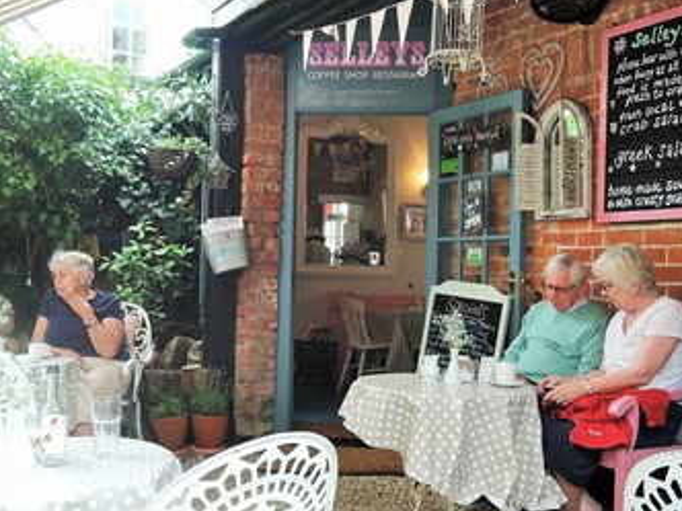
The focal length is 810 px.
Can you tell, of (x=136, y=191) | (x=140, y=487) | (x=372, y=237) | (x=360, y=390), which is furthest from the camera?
(x=372, y=237)

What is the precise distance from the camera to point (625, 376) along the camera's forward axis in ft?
10.8

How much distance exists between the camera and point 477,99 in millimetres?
4803

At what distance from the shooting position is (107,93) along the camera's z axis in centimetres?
593

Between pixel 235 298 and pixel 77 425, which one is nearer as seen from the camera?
pixel 77 425

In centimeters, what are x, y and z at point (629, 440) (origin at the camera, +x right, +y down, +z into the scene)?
(112, 72, 319)

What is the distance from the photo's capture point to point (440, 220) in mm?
5035

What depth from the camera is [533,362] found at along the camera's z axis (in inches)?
151

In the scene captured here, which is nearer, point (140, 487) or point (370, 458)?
point (140, 487)

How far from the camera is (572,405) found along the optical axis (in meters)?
3.38

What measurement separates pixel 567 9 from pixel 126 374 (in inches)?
114

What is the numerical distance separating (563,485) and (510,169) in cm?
177

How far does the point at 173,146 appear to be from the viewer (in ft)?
18.8

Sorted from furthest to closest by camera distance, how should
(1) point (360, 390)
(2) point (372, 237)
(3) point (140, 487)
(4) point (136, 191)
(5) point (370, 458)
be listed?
(2) point (372, 237)
(4) point (136, 191)
(5) point (370, 458)
(1) point (360, 390)
(3) point (140, 487)

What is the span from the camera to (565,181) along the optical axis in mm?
4104

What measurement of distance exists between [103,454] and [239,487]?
33.8 inches

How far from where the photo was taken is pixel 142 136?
6.10 m

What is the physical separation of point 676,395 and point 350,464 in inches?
86.1

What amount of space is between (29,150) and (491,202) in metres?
3.12

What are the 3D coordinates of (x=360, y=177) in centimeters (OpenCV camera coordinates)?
(19, -77, 803)

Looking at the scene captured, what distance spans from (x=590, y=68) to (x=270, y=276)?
2517mm

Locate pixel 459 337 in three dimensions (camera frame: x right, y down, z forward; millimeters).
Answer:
(541, 378, 3753)

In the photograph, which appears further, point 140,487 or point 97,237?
point 97,237
